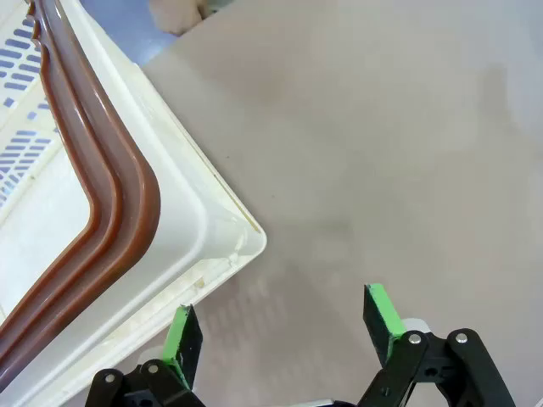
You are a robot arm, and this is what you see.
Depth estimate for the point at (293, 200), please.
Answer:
27.0 centimeters.
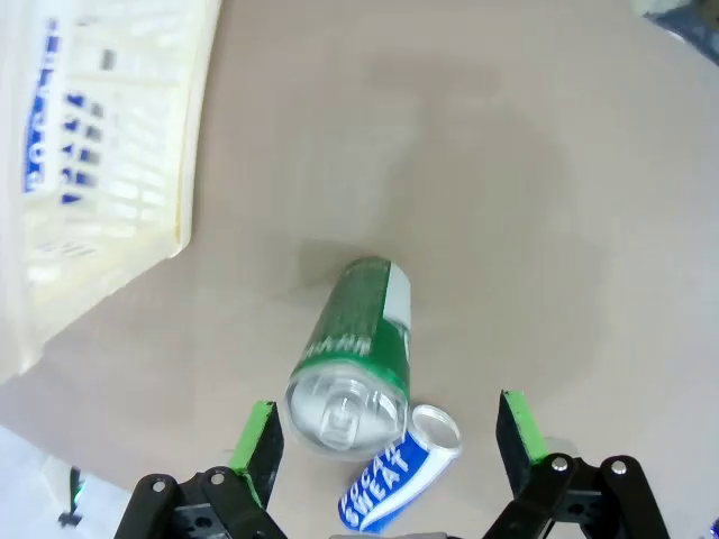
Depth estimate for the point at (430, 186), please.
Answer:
24.5 centimeters.
